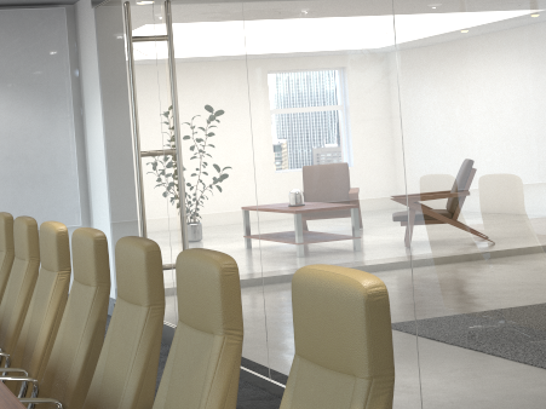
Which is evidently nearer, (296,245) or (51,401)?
(51,401)

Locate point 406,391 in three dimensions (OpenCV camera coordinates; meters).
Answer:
(0.71, 1.00, 5.97)

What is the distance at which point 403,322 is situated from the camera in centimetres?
592

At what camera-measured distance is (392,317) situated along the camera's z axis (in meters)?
6.02

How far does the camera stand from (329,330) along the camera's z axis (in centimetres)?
284

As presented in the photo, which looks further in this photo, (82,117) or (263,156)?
(82,117)

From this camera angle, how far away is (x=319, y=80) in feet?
21.5

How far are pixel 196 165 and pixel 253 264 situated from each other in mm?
1263

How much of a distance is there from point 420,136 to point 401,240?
0.61 m

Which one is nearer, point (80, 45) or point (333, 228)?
point (333, 228)

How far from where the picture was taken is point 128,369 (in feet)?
13.6

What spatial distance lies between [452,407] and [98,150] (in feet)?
22.3

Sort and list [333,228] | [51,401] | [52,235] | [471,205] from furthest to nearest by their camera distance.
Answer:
[333,228], [52,235], [471,205], [51,401]

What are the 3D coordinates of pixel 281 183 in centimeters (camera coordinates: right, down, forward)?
(5, -14, 719)

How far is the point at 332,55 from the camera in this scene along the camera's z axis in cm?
637

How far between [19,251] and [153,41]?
11.2 ft

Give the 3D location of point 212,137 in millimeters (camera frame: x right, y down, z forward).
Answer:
(-467, -519, 8283)

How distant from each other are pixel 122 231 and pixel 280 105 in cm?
415

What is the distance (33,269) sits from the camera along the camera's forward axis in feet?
20.8

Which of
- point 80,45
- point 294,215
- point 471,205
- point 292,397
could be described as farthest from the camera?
point 80,45

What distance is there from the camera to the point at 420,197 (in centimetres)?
565

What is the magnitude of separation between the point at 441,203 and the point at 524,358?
89 cm

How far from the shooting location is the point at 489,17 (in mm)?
4973
